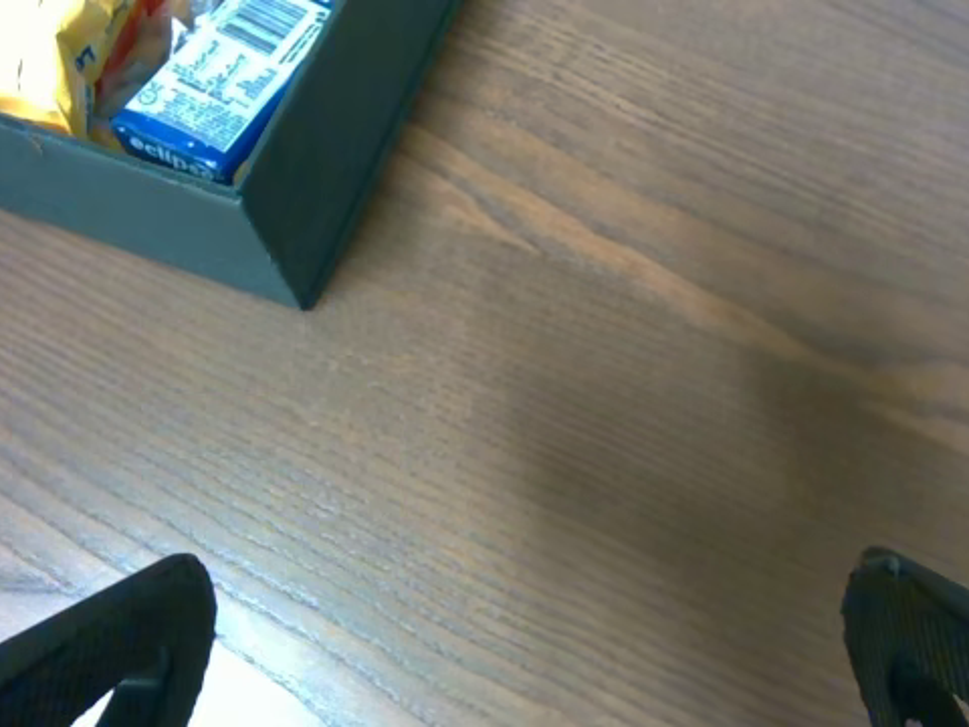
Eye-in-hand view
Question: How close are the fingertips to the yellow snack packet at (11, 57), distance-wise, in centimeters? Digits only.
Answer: 21.3

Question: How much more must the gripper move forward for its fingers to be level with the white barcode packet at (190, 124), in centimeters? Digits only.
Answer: 13.2

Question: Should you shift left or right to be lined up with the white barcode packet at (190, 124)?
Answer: left

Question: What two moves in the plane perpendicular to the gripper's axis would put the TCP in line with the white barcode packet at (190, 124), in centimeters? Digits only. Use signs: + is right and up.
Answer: (-9.9, 5.5)

